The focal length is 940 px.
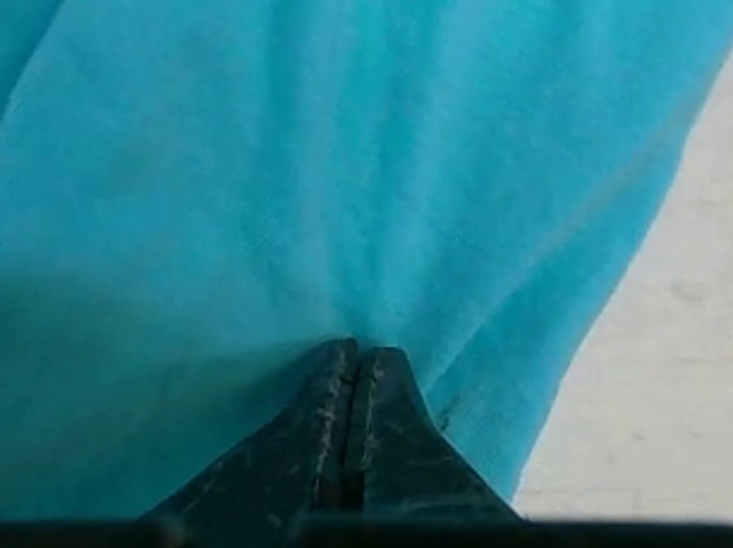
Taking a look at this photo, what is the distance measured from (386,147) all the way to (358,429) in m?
0.053

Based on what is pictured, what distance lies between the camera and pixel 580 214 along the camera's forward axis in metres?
0.155

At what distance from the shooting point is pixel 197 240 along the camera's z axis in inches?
5.51

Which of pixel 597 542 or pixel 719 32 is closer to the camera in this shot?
pixel 597 542

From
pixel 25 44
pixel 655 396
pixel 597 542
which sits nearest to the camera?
pixel 597 542

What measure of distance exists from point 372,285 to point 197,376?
3.0cm

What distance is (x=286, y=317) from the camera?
14.6 centimetres

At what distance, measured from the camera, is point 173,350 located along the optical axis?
14.2 centimetres

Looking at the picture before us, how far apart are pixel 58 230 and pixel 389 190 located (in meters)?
0.049

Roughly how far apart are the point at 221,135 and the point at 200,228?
0.014 metres

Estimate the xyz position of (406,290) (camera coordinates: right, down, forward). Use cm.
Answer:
(0.6, 0.3, 15.1)

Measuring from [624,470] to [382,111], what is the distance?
86 mm

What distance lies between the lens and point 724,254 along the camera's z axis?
0.172 metres

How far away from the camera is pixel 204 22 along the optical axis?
0.134 m

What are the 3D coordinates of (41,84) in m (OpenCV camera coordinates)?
(-0.045, -0.026, 0.130)

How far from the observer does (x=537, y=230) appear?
0.502ft

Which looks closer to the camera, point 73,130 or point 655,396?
point 73,130

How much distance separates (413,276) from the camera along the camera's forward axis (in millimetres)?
151

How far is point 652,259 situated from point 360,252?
0.056m

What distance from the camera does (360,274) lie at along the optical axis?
148mm

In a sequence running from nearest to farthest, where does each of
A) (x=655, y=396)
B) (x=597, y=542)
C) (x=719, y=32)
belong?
(x=597, y=542), (x=719, y=32), (x=655, y=396)

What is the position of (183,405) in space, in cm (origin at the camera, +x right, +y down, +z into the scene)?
(-2.8, 2.0, 14.4)

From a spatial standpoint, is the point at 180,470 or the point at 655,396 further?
the point at 655,396
